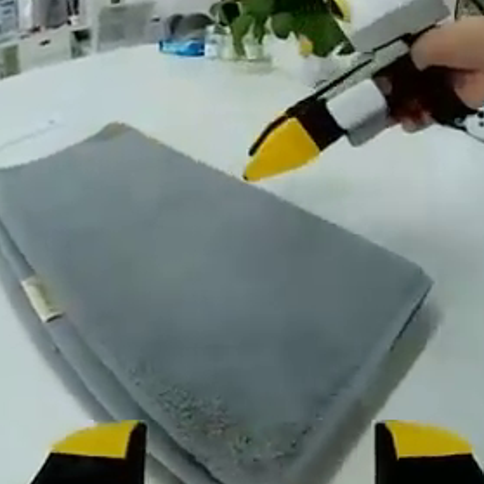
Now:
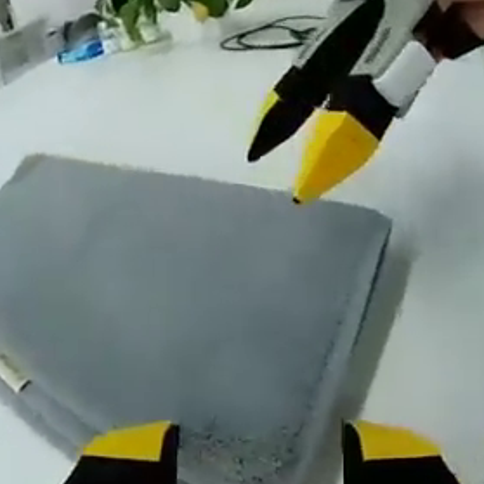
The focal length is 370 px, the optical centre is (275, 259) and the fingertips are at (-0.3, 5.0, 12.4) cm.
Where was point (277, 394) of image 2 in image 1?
[290, 395]
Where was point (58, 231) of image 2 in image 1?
[126, 196]
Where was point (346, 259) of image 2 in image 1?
[384, 301]
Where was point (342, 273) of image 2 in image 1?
[378, 312]
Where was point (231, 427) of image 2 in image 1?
[240, 410]
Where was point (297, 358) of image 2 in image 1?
[316, 370]
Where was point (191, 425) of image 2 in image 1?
[206, 397]
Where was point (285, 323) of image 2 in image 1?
[319, 336]
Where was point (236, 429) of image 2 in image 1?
[245, 413]
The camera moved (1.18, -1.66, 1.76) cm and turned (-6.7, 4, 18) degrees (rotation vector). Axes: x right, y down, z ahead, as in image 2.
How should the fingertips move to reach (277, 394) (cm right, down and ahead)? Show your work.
Match in image 1: (290, 395)
Lens distortion: small
Corrected for the turn = (290, 395) rotated by (6.7, -4, -18) degrees = (298, 341)
Shift in y = 341 - 394 = -53 px
Pixels from centre = 341 - 259 = 82 px
Depth = (focal length × move down - pixels from centre × move ahead) / shift = (370 × (-1.66) - 82 × 1.76) / (-53) = (-614.2 - 144.32) / (-53) = -758.52 / (-53) = 14.3 cm
Right of the camera ≈ 0.1 cm
Down from the camera ≈ 5.5 cm
Offset = (right, down, depth) - fingertips = (0.1, 5.5, 14.3) - (-0.3, 5.0, 12.4) = (0.4, 0.5, 1.9) cm
Is that point where the fingertips would close? no
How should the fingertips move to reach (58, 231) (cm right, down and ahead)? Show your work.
Match in image 1: (126, 196)
Lens distortion: too large to triangulate
Estimated depth ≈ 22.9 cm
Right of the camera ≈ -15.4 cm
Down from the camera ≈ -2.0 cm
Offset = (right, down, depth) - fingertips = (-15.4, -2.0, 22.9) - (-0.3, 5.0, 12.4) = (-15.1, -7.0, 10.5) cm
Is that point where the fingertips would close? no
